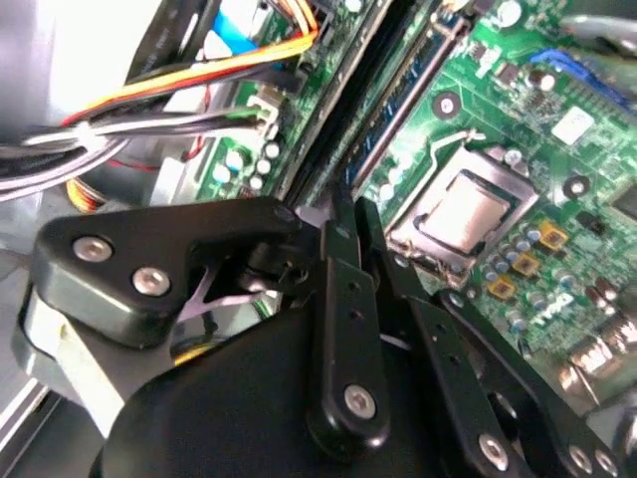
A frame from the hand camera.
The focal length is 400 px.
Q: Taking depth into account, what's the distance between the spot at (586, 299) and the spot at (476, 398) (metres)? Tell me briefly.
A: I'd say 0.181 m.
Q: Range to the spot at (586, 299) (metres)? Tell me briefly.
A: Looks like 0.216 m.
Q: the camera and the spot at (67, 189) less than 0.1 m apart?
A: No
Q: The spot at (476, 398) is how far from the camera (metres)? Tell me briefly.
A: Roughly 0.078 m.
Q: Can you tell how far the spot at (288, 266) is from the camera (metres)? Tell me briefly.
A: 0.114 m from the camera.
